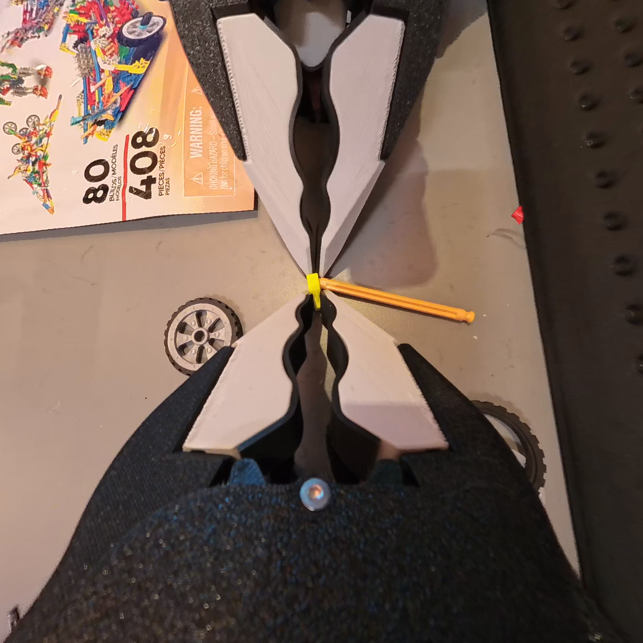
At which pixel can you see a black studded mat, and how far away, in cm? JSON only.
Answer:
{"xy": [584, 243], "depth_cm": 12.5}

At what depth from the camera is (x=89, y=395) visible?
6.37 inches

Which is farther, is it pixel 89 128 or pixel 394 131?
pixel 89 128

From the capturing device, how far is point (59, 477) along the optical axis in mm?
155

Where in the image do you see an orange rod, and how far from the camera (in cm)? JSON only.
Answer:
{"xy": [396, 297], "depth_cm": 14.3}

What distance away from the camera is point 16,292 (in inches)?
7.14

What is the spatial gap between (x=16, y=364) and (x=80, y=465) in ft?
0.26

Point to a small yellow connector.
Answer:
[313,288]

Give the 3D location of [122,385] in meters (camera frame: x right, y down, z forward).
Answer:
(-0.119, 0.038, 0.161)

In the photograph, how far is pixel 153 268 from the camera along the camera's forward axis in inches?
6.78

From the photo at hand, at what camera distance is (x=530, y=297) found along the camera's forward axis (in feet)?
0.46

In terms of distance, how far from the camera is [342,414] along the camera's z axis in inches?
2.79

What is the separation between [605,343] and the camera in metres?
0.12

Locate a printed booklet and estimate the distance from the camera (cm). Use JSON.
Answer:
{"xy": [104, 115], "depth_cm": 18.8}

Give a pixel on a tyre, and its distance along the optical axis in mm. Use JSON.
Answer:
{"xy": [203, 337], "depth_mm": 160}

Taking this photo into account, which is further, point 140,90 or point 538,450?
point 140,90

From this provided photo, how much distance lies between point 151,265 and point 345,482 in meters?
0.17

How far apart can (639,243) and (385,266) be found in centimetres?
11.1

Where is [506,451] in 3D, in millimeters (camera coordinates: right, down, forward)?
(43, 30, 62)

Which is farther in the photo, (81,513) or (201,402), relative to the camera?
(81,513)

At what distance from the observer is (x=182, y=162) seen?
0.17 m

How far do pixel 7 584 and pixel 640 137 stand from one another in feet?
1.30
